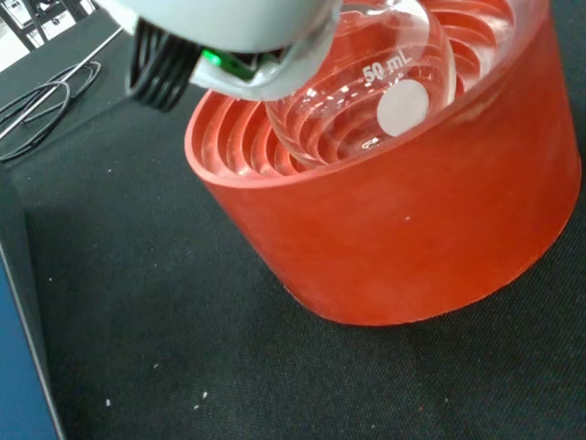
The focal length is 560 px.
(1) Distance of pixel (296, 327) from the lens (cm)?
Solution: 15.2 cm
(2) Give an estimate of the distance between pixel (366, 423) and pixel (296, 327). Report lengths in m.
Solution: 0.036 m
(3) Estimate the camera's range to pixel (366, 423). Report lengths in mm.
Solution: 123 mm
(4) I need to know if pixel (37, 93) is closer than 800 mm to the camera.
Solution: yes
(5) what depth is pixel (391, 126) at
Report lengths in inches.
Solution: 5.1 in
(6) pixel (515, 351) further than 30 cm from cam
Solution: no
